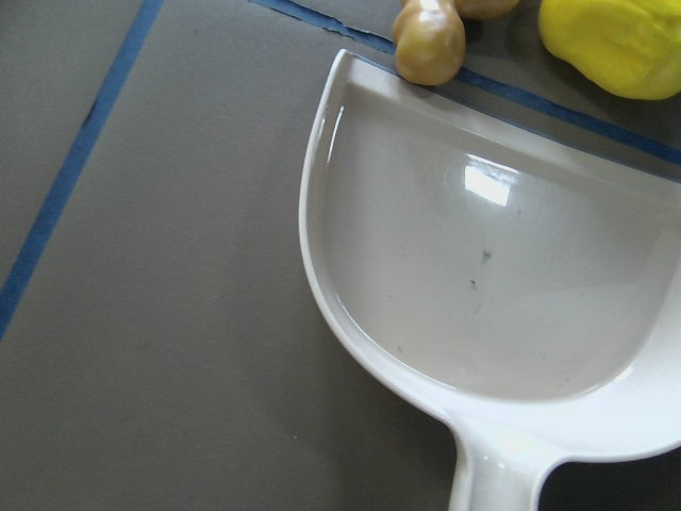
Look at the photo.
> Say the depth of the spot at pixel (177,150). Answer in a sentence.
The depth is 255 mm.
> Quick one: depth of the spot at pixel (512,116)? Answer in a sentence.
It's roughly 283 mm from the lens.
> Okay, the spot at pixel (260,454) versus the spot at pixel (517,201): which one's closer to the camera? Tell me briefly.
Should be the spot at pixel (260,454).
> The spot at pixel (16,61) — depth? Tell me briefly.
253 mm, roughly.
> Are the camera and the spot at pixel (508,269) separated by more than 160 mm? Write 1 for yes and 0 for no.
1
